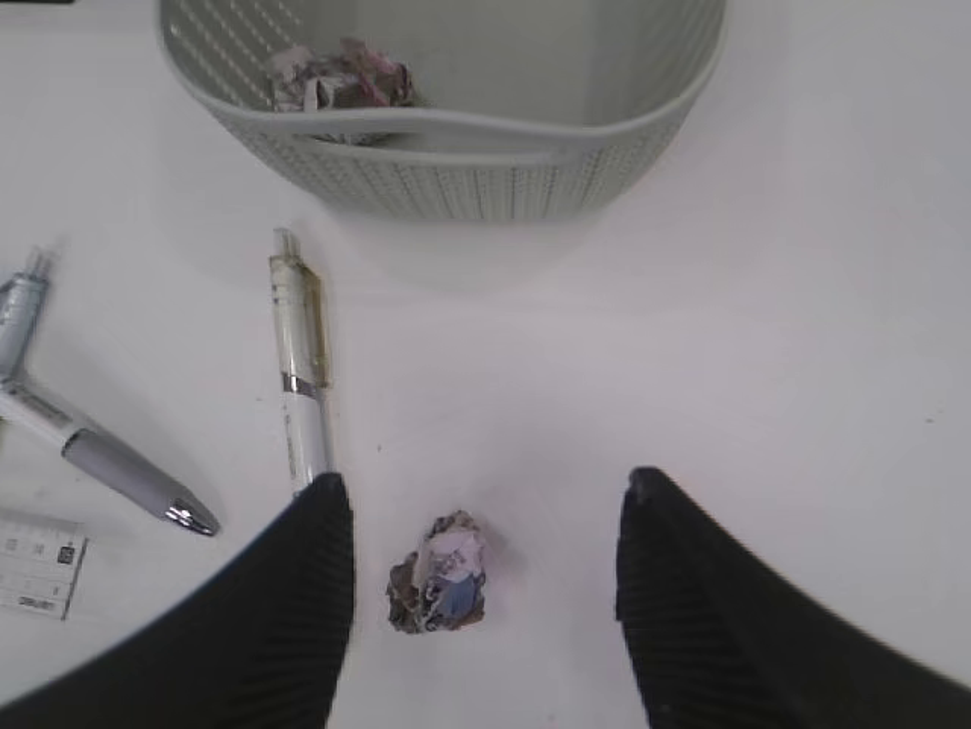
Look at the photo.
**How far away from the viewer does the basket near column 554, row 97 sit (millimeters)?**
Maybe 283 millimeters.

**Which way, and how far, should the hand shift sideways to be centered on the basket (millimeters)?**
Looks like 31 millimeters to the right.

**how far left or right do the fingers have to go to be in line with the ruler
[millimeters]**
Looks like 140 millimeters to the left.

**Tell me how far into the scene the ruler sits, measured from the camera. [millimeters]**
Depth: 241 millimeters.

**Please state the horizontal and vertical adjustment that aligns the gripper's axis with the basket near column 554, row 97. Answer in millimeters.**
Move the gripper 31 millimeters to the right and 38 millimeters up.

